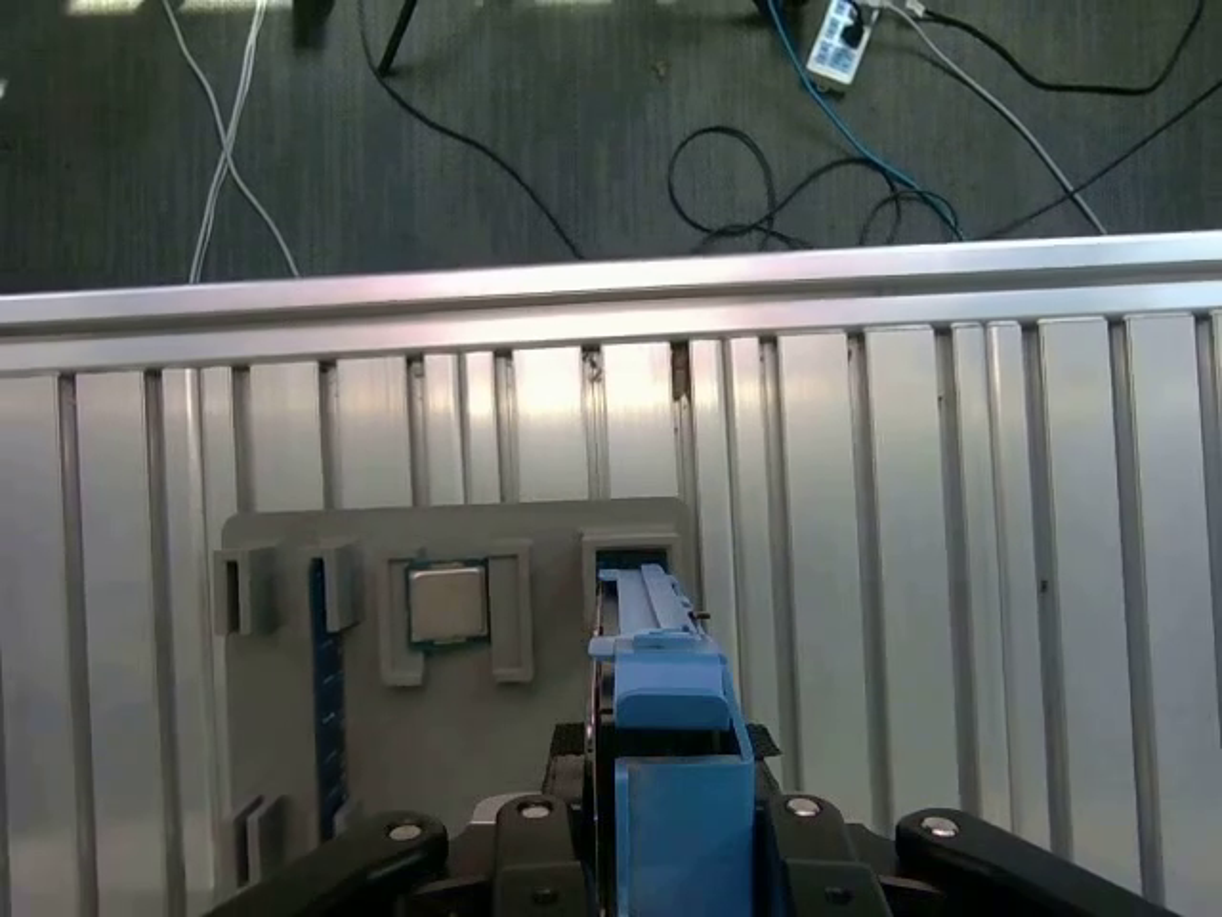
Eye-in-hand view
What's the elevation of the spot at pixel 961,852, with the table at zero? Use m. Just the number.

0.237

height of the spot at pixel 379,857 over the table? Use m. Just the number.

0.240

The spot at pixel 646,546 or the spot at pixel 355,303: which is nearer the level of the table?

spot at pixel 355,303

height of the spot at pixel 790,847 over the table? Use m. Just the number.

0.239

